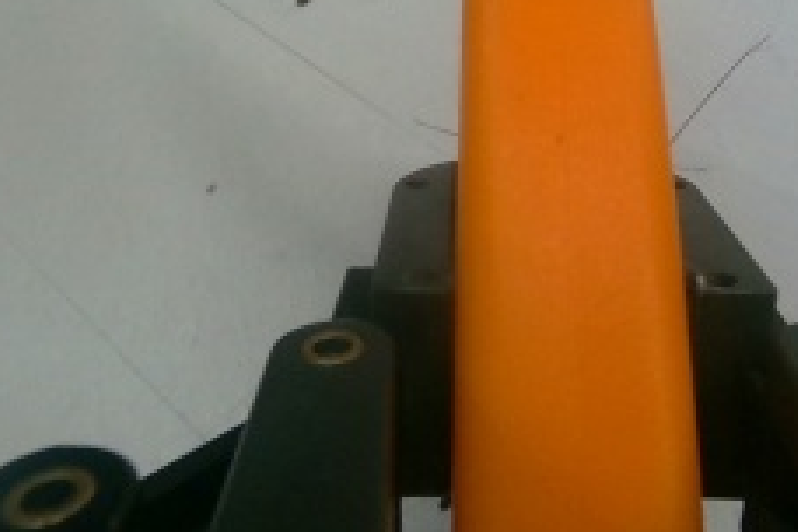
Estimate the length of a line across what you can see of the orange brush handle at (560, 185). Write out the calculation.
Real size ≈ 2.2 cm
Opposite edges: (460, 185), (670, 185)
Size in pixels = 670 − 460 = 210 px
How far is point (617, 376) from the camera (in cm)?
7.1
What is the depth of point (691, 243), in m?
0.087
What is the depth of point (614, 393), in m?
0.071
